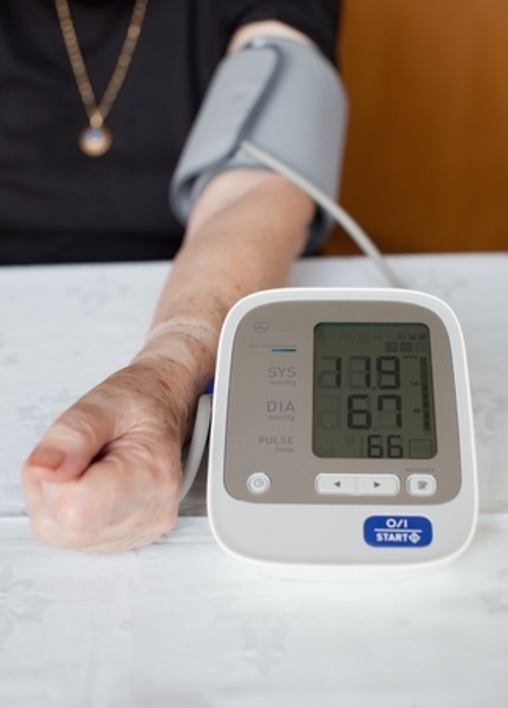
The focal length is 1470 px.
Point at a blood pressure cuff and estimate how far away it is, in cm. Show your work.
Position in the image: (269, 121)
Opposite edges: (170, 192), (335, 73)
Apparent size = √((335 - 170)² + (192 - 73)²) = 203 px
Physical size ≈ 13.5 cm
Distance = focal length × physical size / apparent size = 1470 × 13.5 / 203 = 97.8 cm
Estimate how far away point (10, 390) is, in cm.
80.8
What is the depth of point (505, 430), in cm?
76.2
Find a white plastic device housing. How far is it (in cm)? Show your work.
Position in the image: (331, 521)
Opposite edges: (334, 578), (343, 288)
Apparent size = √((343 - 334)² + (578 - 288)²) = 290 px
Physical size ≈ 13.0 cm
Distance = focal length × physical size / apparent size = 1470 × 13.0 / 290 = 65.9 cm
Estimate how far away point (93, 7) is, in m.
1.111
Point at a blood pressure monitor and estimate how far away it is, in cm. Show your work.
Position in the image: (343, 433)
Opposite edges: (327, 288), (353, 575)
Apparent size = √((353 - 327)² + (575 - 288)²) = 288 px
Physical size ≈ 13.4 cm
Distance = focal length × physical size / apparent size = 1470 × 13.4 / 288 = 68.4 cm
